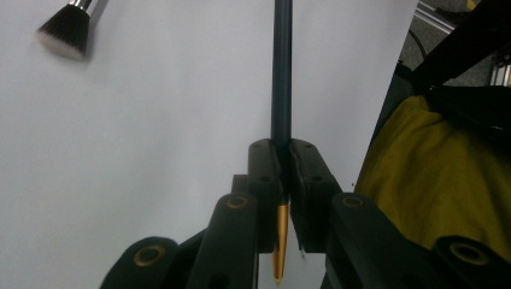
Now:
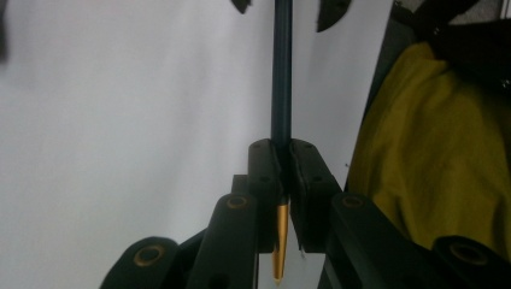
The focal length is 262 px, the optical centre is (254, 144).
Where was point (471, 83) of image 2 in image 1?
[459, 134]
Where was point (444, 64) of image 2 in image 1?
[437, 116]
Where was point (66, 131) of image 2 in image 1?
[127, 124]
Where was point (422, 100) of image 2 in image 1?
[417, 143]
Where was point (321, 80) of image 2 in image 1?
[333, 111]
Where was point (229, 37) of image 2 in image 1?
[264, 69]
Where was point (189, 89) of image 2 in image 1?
[228, 104]
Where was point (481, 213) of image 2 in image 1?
hidden
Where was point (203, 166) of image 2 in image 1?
[231, 168]
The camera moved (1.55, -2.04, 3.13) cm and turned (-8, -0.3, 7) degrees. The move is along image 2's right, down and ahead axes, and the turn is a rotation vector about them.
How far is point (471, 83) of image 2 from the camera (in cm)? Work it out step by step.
In image 1: (459, 134)
Lens distortion: small
Without the rotation = (459, 134) rotated by (8, 0.3, -7) degrees = (461, 71)
Disparity in y = 71 - 83 = -12 px
Pixels from centre = 71 - 144 = -73 px
Depth = (focal length * move down - pixels from centre * move ahead) / disparity = (262 * (-2.04) - (-73) * 3.13) / (-12) = (-534.48 - (-228.49)) / (-12) = -305.99 / (-12) = 25.5 cm
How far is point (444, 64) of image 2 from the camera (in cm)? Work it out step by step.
In image 1: (437, 116)
Lens distortion: small
Without the rotation = (437, 116) rotated by (8, 0.3, -7) degrees = (438, 55)
Disparity in y = 55 - 64 = -9 px, too small to triangulate
Depth: about 26.4 cm
